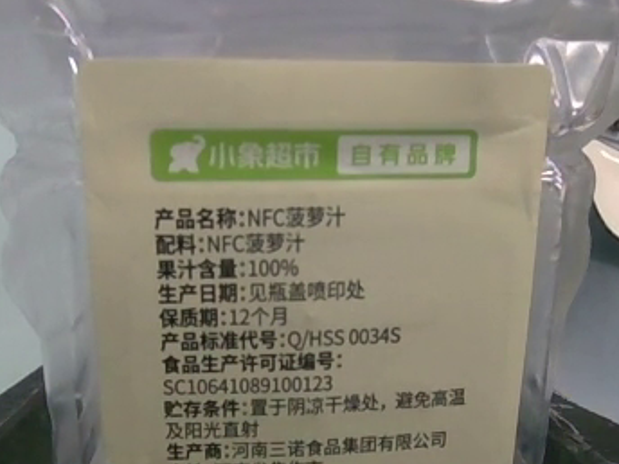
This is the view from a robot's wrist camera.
[request] Roughly how far is pixel 202,340 from pixel 432,62 in the actual scene (inches)? Number only.
[reply] 1.7
[request] Need depth of pixel 8,416 from the camera. (Unit: inches) Number only.
[reply] 4.1
[request] I'd like the distance from the camera to pixel 582,355. (Unit: inches) Number only.
[reply] 26.5
[request] Tell me the distance from the viewpoint to pixel 337,141. (Unit: inches) Number only.
[reply] 3.2
